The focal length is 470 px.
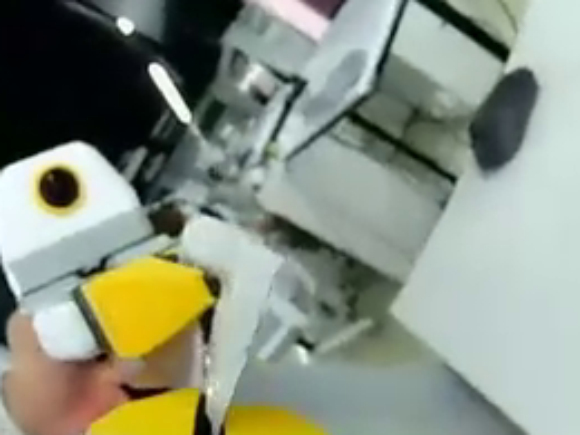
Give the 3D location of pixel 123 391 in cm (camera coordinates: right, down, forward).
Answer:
(-9.1, 10.1, 24.6)

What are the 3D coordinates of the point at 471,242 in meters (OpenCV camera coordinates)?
(0.152, 0.022, 0.375)

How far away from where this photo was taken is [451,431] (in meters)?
0.276

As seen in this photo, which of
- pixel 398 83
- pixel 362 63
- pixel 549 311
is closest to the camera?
pixel 549 311

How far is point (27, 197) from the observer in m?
0.201

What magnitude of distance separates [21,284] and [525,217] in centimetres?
32.4

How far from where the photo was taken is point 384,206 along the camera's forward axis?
1801 mm

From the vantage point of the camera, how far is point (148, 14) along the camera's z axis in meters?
0.823

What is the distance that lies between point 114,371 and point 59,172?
11.2 centimetres

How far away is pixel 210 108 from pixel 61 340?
16.560ft

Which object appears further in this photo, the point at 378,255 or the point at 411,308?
the point at 378,255

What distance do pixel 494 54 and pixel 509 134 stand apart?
1.608ft

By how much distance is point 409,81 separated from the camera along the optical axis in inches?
77.65

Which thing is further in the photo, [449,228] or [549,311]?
[449,228]

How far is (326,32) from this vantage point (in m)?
0.784

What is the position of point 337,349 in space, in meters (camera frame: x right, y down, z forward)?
(0.246, 0.641, 2.250)

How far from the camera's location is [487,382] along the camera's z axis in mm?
268

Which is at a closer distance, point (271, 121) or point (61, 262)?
point (61, 262)

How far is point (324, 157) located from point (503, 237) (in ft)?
4.613

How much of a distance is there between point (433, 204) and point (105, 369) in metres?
1.723

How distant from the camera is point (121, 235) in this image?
0.739ft

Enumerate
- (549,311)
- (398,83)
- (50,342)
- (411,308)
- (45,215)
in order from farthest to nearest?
(398,83) > (411,308) > (549,311) > (45,215) > (50,342)

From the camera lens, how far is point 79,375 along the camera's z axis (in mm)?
230
